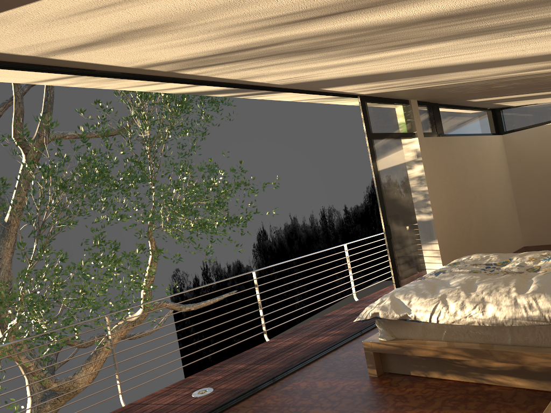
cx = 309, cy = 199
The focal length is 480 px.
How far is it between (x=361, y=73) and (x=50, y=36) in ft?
7.77

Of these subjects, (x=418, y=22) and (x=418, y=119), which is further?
(x=418, y=119)

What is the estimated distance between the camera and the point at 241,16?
7.23 feet

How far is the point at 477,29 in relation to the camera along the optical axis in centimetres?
272

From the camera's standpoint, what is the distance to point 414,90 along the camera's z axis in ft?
17.1

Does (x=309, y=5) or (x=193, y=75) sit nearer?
(x=309, y=5)

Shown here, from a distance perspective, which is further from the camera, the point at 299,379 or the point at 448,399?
the point at 299,379

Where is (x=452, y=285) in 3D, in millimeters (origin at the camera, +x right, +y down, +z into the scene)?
(1059, 635, 3512)

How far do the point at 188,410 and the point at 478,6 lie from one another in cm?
331

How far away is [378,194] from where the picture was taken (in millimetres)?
5307

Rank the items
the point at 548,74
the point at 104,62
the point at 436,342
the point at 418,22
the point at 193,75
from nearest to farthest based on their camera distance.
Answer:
the point at 418,22 → the point at 104,62 → the point at 436,342 → the point at 193,75 → the point at 548,74

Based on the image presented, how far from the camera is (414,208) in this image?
5.83m

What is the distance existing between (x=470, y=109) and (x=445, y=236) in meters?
2.57

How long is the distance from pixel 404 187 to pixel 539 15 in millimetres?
3335

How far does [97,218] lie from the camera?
8.82 metres

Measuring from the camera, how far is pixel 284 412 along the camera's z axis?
3236 millimetres

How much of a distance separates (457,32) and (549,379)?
6.93 ft

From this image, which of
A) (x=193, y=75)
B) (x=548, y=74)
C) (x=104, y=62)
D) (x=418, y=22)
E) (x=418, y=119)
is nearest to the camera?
(x=418, y=22)

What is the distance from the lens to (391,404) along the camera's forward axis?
3.05 metres

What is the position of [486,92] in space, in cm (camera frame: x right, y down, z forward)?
(220, -132, 590)

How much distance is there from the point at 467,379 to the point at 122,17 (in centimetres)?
294

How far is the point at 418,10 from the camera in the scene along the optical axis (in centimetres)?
229

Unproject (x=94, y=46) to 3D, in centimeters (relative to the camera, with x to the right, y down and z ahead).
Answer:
(-115, -82, 255)
